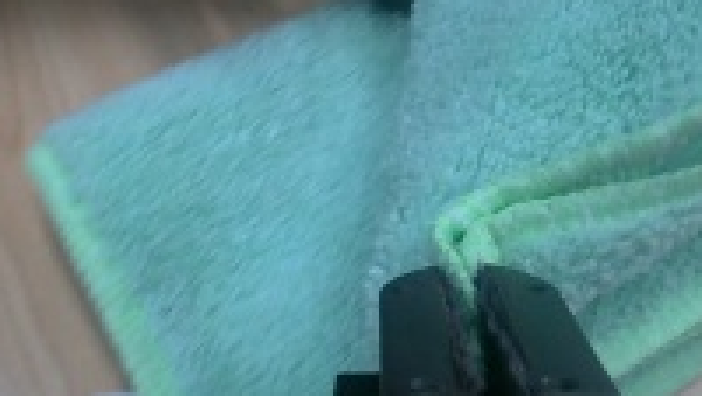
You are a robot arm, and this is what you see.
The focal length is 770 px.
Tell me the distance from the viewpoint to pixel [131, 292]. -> Roughly 16.0 cm.
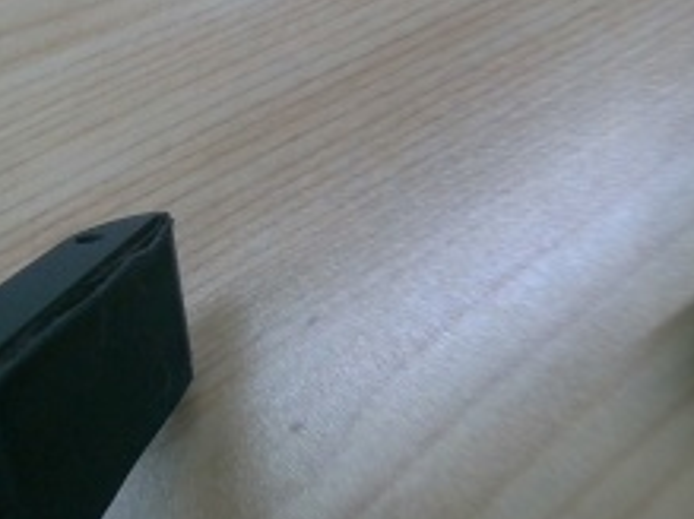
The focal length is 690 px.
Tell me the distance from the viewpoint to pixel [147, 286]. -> Roughly 8.4 cm.
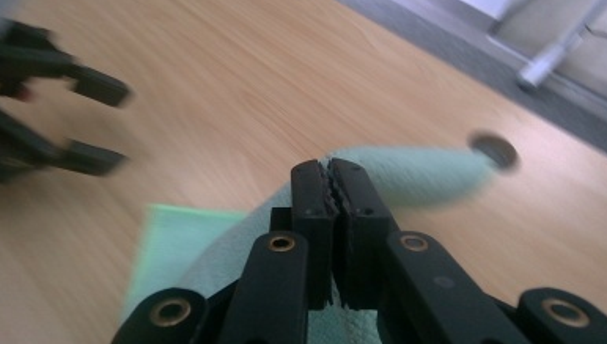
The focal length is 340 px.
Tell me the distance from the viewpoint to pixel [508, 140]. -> Roughly 36.3 cm.
